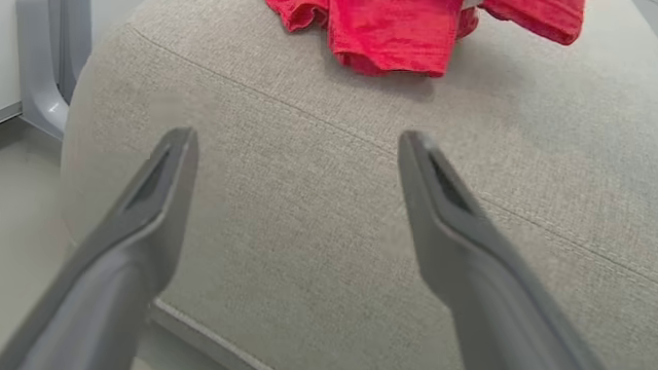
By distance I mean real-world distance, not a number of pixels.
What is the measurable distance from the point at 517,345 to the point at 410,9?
0.304 m

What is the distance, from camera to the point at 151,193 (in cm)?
8.6

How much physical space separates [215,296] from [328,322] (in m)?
0.094

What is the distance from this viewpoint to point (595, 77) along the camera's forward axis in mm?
441

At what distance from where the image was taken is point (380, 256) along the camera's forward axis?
1.076 ft

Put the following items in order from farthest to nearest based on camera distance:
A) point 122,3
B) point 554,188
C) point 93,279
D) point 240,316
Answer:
point 122,3, point 240,316, point 554,188, point 93,279

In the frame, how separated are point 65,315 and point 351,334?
0.313 meters

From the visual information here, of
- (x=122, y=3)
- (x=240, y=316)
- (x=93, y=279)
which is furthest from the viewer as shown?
(x=122, y=3)

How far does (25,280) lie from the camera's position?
1.727ft

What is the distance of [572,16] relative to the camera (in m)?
0.319

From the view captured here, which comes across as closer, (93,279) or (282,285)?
(93,279)

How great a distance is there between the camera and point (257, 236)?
351 mm

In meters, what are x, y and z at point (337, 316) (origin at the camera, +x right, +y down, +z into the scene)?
(0.006, 0.089, 0.359)

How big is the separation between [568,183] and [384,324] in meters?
0.148

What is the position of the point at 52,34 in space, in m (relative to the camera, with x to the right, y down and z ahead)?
(-0.362, -0.196, 0.608)

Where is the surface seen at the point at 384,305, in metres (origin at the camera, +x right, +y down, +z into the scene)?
(0.035, 0.077, 0.341)

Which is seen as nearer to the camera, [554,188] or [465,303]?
[465,303]

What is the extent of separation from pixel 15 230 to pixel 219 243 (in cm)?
34.9

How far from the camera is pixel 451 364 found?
342 millimetres

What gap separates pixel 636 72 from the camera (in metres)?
0.492

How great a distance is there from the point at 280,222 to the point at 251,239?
0.028m

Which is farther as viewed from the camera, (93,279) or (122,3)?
(122,3)

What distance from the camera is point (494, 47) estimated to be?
424mm
